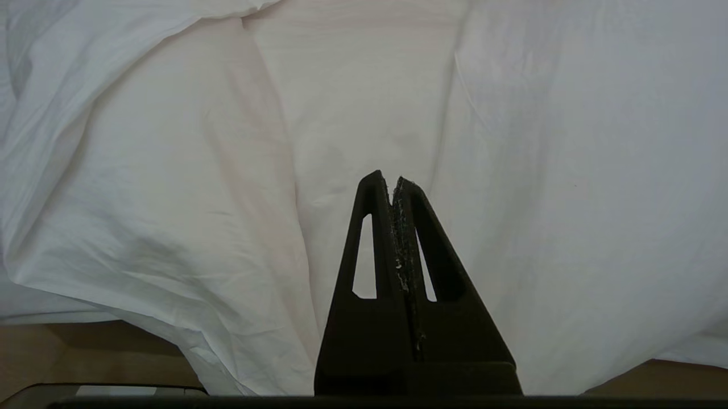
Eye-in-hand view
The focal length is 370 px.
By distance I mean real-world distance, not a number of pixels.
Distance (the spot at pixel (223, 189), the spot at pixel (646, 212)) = 308 millimeters
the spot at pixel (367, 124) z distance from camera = 324 millimeters
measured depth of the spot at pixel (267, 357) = 245 millimeters
